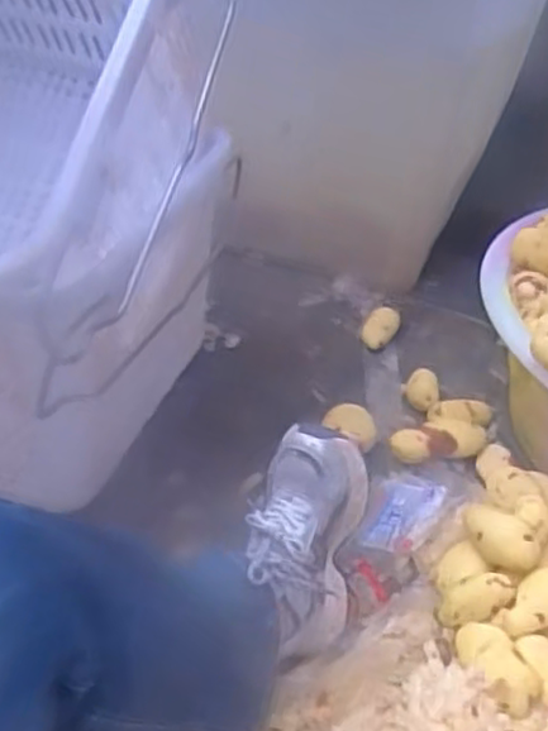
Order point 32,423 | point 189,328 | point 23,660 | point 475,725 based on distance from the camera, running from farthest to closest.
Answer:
point 189,328 → point 32,423 → point 475,725 → point 23,660

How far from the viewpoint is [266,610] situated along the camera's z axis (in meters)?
0.79

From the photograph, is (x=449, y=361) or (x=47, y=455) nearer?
(x=47, y=455)

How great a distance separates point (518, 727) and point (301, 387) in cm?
58.7

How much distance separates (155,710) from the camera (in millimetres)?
614

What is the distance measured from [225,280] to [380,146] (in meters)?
0.37

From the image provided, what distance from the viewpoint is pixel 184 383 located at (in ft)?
4.21

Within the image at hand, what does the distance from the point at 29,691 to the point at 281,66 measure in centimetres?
120.7

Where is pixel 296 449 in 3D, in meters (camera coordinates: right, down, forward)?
(0.025, 0.082, 0.840)

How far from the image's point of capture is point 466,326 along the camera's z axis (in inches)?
55.78

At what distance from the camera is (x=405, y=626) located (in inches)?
36.26

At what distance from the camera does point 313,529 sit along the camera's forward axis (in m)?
0.82

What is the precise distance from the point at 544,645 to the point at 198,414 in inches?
23.25

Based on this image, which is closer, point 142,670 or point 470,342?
point 142,670

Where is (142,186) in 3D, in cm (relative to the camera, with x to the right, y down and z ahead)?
(-13.8, -19.3, 92.6)

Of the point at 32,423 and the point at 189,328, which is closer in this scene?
the point at 32,423

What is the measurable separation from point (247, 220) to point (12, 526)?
47.51 inches

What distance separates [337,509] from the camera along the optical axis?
84.6cm

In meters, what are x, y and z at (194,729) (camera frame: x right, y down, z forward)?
(-0.057, 0.274, 0.666)

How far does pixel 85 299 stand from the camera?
34.64 inches

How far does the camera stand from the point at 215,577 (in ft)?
2.46

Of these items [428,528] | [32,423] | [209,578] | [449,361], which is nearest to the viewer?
[209,578]

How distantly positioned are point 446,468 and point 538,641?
291 millimetres
